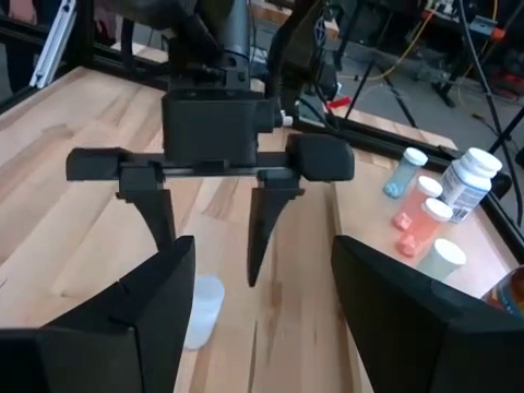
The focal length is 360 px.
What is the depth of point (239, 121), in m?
0.196
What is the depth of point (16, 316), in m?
0.268
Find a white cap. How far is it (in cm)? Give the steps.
Pixel: (429, 186)
Edge pixels: (417, 177), (440, 194)
Apparent size = sqrt((440 - 417)^2 + (194 - 177)^2) = 29 px
True size ≈ 2.8 cm
Distance from the camera = focal length * true size / apparent size = 360 * 2.8 / 29 = 34.8 cm
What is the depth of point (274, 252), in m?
0.390
